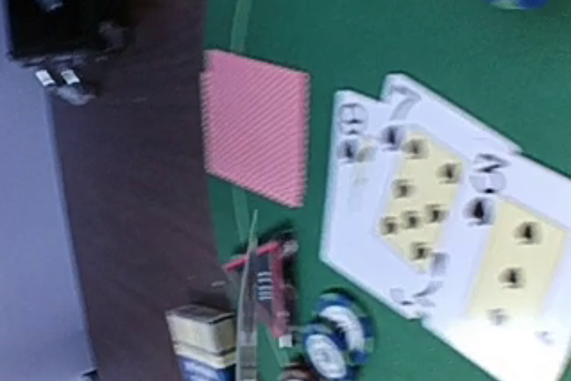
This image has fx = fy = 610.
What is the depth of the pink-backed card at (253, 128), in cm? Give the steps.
Physical span ≈ 7.4 cm
Endpoints: (251, 191), (256, 62)
Span in pixels = √((256 − 251)² + (191 − 62)²) = 129 px
Distance from the camera = focal length × physical span / span in pixels = 610 × 7.4 / 129 = 35.0 cm
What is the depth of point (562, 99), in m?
0.175
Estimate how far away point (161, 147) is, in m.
0.444
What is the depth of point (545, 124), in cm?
18.2
